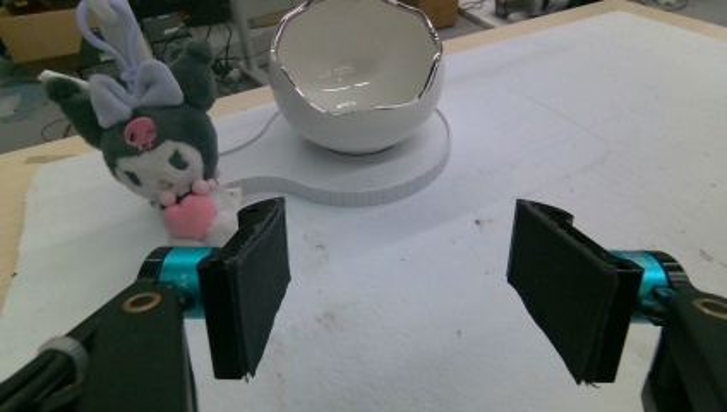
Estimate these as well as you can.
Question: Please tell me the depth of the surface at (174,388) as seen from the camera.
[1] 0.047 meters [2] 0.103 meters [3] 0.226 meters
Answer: 1

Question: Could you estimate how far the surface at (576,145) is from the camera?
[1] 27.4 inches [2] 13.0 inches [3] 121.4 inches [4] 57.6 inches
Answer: 2

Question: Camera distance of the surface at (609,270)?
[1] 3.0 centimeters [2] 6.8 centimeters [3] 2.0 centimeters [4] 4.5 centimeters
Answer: 2

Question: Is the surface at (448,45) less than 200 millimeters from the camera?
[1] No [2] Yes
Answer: 1

